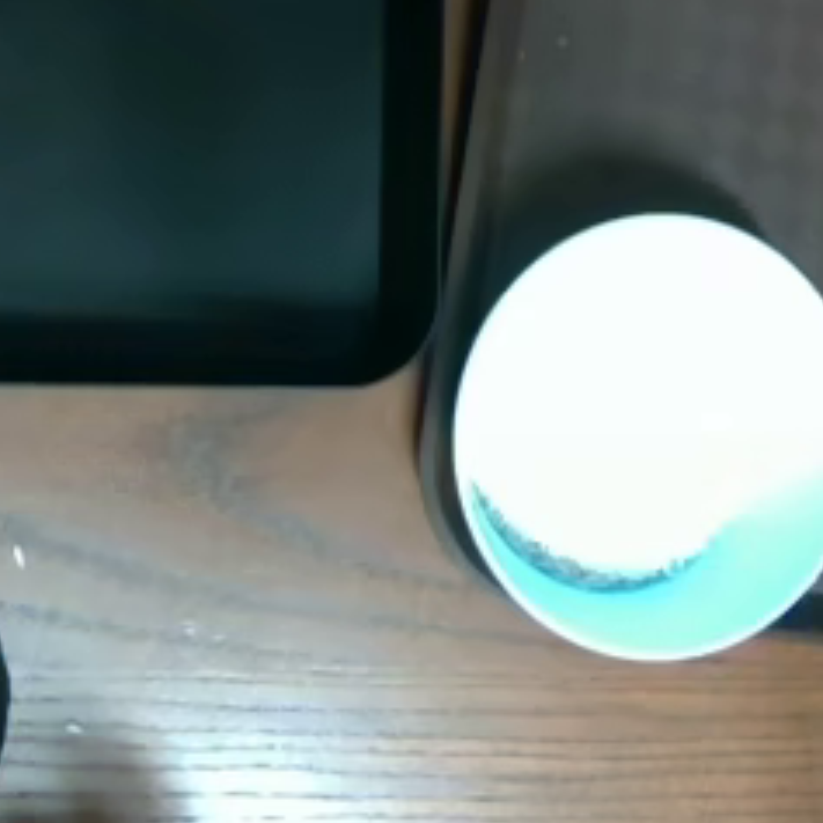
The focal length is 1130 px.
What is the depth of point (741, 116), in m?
0.368
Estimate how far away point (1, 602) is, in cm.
30.2
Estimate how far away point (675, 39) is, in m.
0.364
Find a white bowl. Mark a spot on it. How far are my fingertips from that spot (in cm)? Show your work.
Where the fingertips would meet: at (477, 651), depth ≈ 9.5 cm
White bowl: at (661, 401), depth ≈ 34.3 cm
Ahead = object depth − fingertip depth = 34.3 − 9.5 = 24.8 cm
Right of the fingertips ≈ 5.3 cm
Down from the fingertips ≈ 1.2 cm
Straight-line distance = √(ahead² + right² + down²) = √(24.8² + 5.3² + 1.2²) = 25.4 cm
